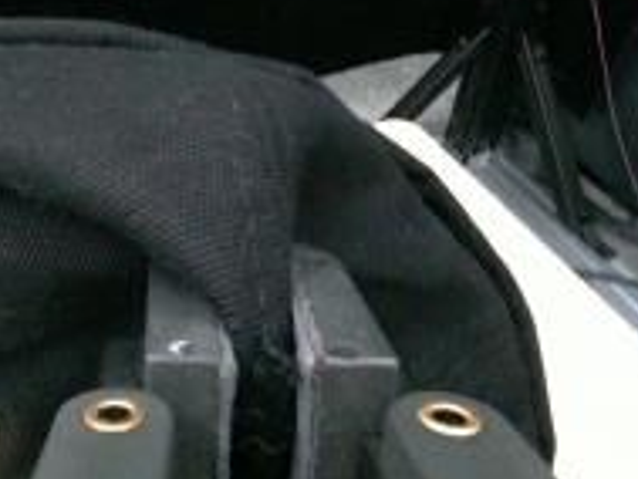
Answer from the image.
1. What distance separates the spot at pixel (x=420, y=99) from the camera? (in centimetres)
Its depth is about 155.0 cm.
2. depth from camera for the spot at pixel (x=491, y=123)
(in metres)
Somewhere near 1.661 m.
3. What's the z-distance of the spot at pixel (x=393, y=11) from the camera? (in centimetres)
Roughly 141.8 cm from the viewpoint.
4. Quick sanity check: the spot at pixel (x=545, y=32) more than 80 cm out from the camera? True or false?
True.
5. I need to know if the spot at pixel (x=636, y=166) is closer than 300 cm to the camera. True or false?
True.
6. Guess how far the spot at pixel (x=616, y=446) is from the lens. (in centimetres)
I'd estimate 47.0 cm.
